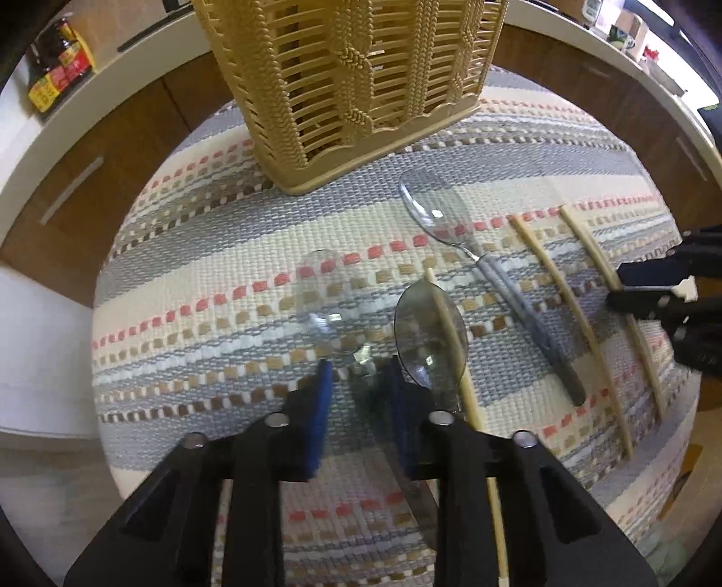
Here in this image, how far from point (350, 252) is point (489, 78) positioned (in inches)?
10.33

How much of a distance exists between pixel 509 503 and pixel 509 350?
0.095 m

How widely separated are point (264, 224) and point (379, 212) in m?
0.070

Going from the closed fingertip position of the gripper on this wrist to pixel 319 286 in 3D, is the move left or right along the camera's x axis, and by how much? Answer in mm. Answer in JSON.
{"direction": "left", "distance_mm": 22}

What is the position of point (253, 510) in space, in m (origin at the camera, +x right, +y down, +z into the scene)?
(-0.023, 0.045, 0.043)

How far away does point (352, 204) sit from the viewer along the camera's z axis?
0.523ft

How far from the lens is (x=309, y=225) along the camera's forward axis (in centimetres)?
15.6

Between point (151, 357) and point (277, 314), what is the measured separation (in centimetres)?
9.4

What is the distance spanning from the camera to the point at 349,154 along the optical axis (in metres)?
0.155

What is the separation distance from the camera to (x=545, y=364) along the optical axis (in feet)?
0.420

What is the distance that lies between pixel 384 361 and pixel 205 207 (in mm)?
157

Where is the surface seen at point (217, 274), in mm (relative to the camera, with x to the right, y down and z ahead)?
(-86, -15, 150)

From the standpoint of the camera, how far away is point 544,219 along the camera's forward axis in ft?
0.502

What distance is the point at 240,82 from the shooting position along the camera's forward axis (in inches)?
3.45

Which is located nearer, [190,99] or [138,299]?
[138,299]

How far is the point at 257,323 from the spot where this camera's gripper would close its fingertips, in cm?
6.0

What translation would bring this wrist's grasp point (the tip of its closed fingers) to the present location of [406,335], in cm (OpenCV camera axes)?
(2.3, -1.7, 0.6)

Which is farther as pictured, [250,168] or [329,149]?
[250,168]

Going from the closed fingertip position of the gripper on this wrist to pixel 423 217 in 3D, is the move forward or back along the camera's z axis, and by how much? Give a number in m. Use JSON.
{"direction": "forward", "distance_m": 0.023}

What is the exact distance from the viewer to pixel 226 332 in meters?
0.140

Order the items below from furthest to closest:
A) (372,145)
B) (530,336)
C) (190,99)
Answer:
(190,99) → (372,145) → (530,336)

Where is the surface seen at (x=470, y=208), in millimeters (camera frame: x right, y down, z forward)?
(68, -57, 156)

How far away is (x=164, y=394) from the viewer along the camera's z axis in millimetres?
130

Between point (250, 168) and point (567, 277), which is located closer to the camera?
point (567, 277)

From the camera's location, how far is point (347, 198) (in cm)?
16.1

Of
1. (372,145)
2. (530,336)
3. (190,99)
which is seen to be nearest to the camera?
(530,336)

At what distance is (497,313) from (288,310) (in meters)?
0.112
